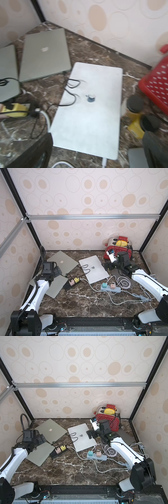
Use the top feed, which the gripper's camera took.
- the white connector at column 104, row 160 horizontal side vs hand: right
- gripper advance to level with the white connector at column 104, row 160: 0.08m
